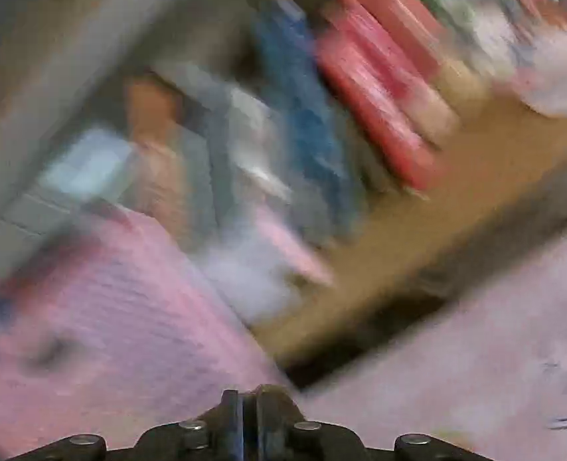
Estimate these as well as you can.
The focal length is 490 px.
**From where this photo was taken, how far away is point (398, 189) in inches?**
about 15.5 inches

**Camera-to-point (441, 244) range in inches?**
about 13.4 inches

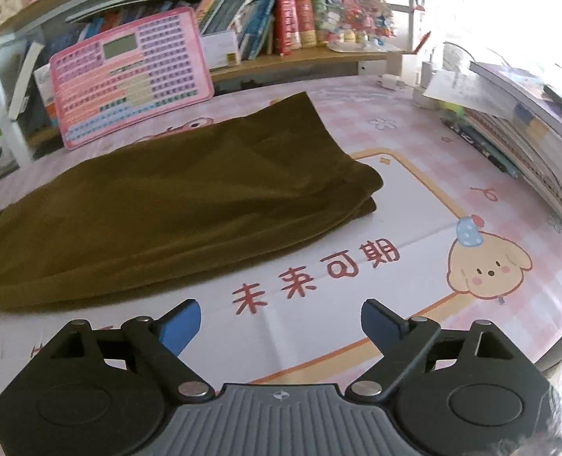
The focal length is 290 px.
**From where this photo was taken, how far away is point (286, 353) in inches?**
about 7.0 inches

**Camera-to-point (159, 276) range in inches?**
about 8.7 inches

